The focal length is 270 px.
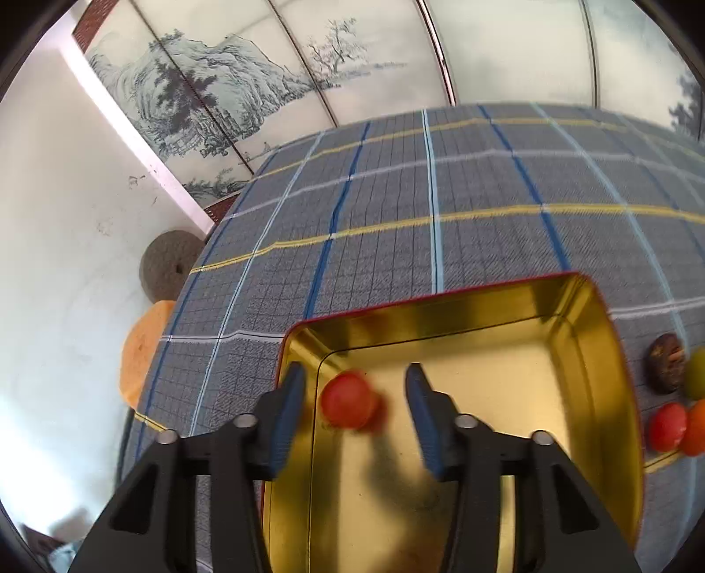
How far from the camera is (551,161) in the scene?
8.41 inches

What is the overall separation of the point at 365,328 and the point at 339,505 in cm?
10.9

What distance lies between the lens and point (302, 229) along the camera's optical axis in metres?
0.287

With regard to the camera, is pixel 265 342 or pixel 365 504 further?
pixel 265 342

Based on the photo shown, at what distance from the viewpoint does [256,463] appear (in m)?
0.061

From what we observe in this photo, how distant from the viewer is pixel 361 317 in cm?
14.1

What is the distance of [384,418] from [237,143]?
1.274m

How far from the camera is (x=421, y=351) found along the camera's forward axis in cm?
16.3

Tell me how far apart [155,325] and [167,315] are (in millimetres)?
56

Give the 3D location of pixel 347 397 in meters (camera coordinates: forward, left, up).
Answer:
(0.138, 0.003, -0.053)

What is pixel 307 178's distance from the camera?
14.14 inches

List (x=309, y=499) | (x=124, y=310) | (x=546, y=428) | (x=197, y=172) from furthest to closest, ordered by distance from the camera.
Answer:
(x=197, y=172)
(x=124, y=310)
(x=309, y=499)
(x=546, y=428)

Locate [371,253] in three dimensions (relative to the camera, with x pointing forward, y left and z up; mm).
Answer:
(229, -15, 39)

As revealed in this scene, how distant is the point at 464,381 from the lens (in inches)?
5.66

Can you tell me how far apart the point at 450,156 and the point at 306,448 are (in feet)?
1.059

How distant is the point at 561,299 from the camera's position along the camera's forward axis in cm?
11.7

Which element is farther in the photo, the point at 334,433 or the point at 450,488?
the point at 334,433

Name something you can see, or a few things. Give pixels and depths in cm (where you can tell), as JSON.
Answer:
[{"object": "red fruit", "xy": [348, 399], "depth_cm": 13.7}, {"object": "gold tin", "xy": [586, 353]}]
